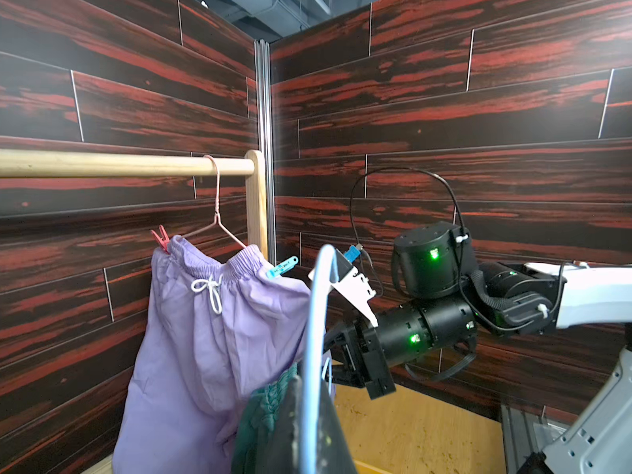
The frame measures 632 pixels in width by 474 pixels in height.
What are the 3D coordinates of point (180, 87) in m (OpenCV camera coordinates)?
(-0.318, -0.327, 0.609)

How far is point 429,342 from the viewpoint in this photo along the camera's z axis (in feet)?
0.92

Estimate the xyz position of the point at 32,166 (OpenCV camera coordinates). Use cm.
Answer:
(-30.8, -7.1, 27.2)

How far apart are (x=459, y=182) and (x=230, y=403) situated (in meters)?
0.65

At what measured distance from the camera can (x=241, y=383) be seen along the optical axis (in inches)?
16.49

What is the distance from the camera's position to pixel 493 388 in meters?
0.68

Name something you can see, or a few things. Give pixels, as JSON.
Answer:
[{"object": "pink hanger", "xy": [219, 222]}]

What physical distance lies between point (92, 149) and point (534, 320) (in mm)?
694

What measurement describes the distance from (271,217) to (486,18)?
0.69 meters

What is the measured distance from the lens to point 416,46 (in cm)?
63.8

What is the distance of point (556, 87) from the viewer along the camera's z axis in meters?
0.54

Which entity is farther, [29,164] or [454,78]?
[454,78]

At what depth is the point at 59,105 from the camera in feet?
1.39

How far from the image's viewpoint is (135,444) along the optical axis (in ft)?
1.55

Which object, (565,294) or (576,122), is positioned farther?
(576,122)

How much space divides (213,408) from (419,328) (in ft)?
1.39

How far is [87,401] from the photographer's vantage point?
49.8 cm
